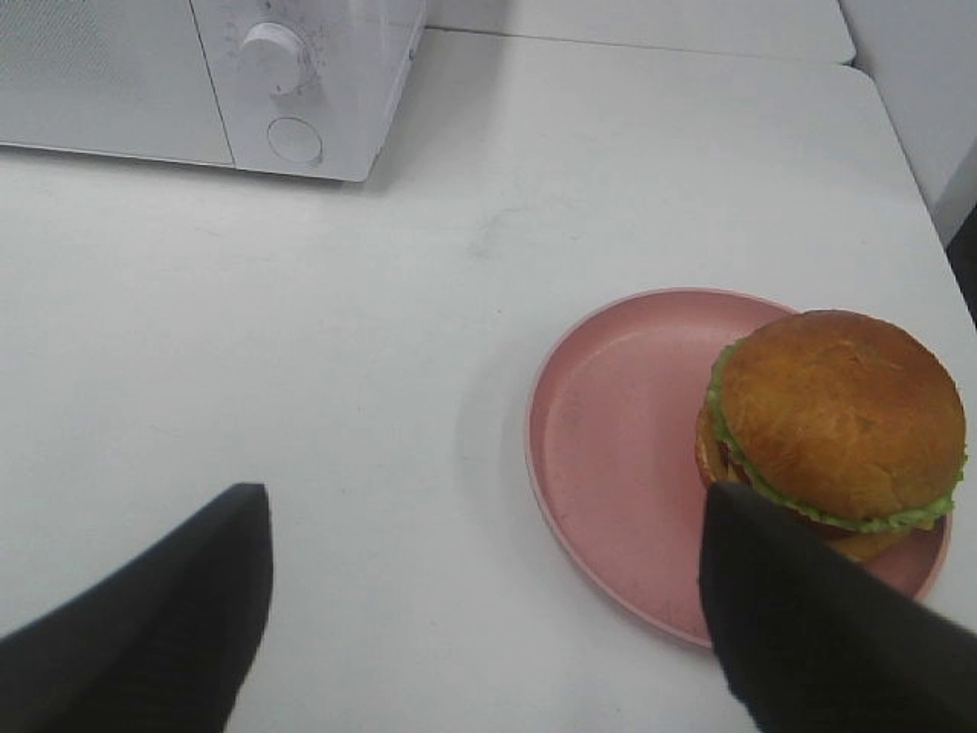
(1) Determine the axial distance between the fingertips and the pink round plate @ (611, 443). Use centimeters.
Solution: 25.1 cm
(2) In order to align with the burger @ (832, 420), should the arm translate left or right?
Solution: right
(3) In which lateral direction, left or right, does the pink round plate @ (611, 443) sit relative to the gripper?
Solution: right
(4) Would a 30 cm advance of the TCP along its approach vector fall short of the burger @ (832, 420)? Yes or no?
Solution: no
